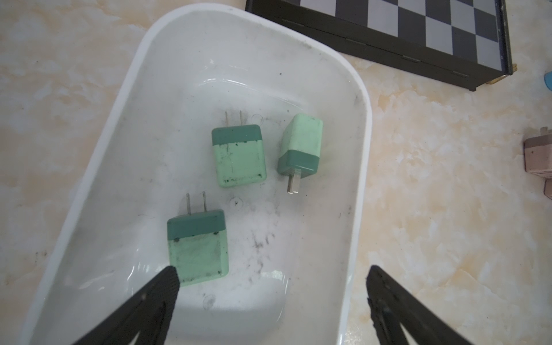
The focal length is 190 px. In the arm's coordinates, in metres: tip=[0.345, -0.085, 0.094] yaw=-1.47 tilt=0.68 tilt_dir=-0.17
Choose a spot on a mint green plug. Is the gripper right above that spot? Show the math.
Mint green plug: pixel (302, 140)
Spot straight below the gripper: (255, 246)
Error right in the picture ≈ 0.030 m
Error up in the picture ≈ 0.081 m
Picture right, in the arm's axes = (cos(yaw), sin(yaw)) = (cos(-1.47), sin(-1.47)) = (0.101, -0.995)
Picture up, in the arm's axes = (-sin(yaw), cos(yaw)) = (0.995, 0.101)
Move = error right * picture right + error up * picture up = 0.030 * (0.101, -0.995) + 0.081 * (0.995, 0.101) = (0.084, -0.022) m
Target = tip + move = (0.345, -0.085) + (0.084, -0.022) = (0.429, -0.107) m
Length of the move = sqrt(0.084^2 + (-0.022)^2) = 0.087 m
Lined up (within 0.02 m)? 0.087 >= 0.02, so no
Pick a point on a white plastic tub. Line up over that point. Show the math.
White plastic tub: pixel (217, 60)
Spot straight below the gripper: (255, 246)
Error right in the picture ≈ -0.039 m
Error up in the picture ≈ 0.152 m
Picture right, in the arm's axes = (cos(yaw), sin(yaw)) = (cos(-1.47), sin(-1.47)) = (0.101, -0.995)
Picture up, in the arm's axes = (-sin(yaw), cos(yaw)) = (0.995, 0.101)
Move = error right * picture right + error up * picture up = -0.039 * (0.101, -0.995) + 0.152 * (0.995, 0.101) = (0.147, 0.054) m
Target = tip + move = (0.345, -0.085) + (0.147, 0.054) = (0.492, -0.031) m
Length of the move = sqrt(0.147^2 + 0.054^2) = 0.157 m
Lined up already (within 0.02 m)? 0.157 >= 0.02, so no
